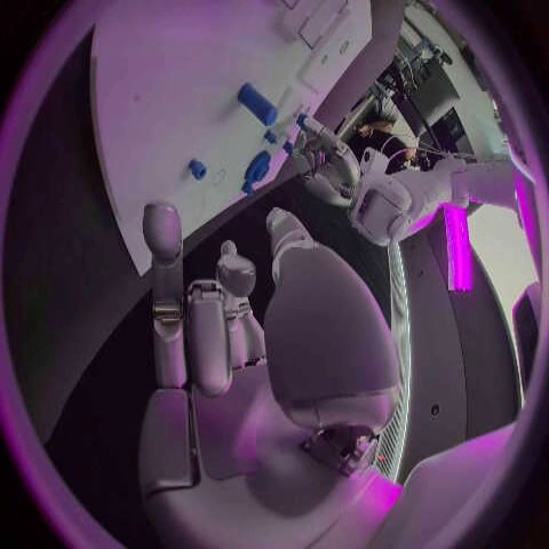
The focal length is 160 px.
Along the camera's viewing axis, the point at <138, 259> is 5.9 inches out.
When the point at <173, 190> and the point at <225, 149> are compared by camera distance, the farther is the point at <225, 149>.
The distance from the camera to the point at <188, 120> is 3.4 inches.
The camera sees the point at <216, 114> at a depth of 4.1 inches.
